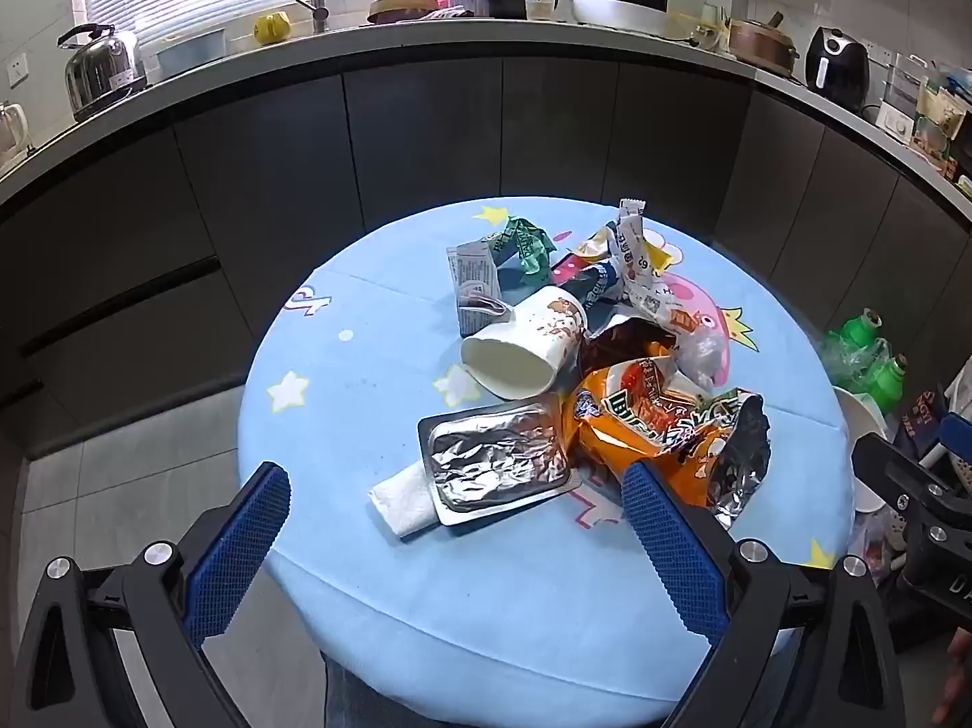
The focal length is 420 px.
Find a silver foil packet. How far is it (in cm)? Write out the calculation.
Location: (494, 459)
Opposite edges: (485, 407), (510, 510)
Size in the image = sqrt((510 - 485)**2 + (510 - 407)**2) = 106 px
True size ~ 6.6 cm
Distance = focal length * true size / size in the image = 420 * 6.6 / 106 = 26.2 cm
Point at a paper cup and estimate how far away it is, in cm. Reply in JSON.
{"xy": [517, 358], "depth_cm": 27.1}
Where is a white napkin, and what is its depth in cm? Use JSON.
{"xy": [404, 501], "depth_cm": 23.5}
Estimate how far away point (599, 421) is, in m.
0.24
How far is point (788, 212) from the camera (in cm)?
105.9
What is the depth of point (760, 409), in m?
0.20
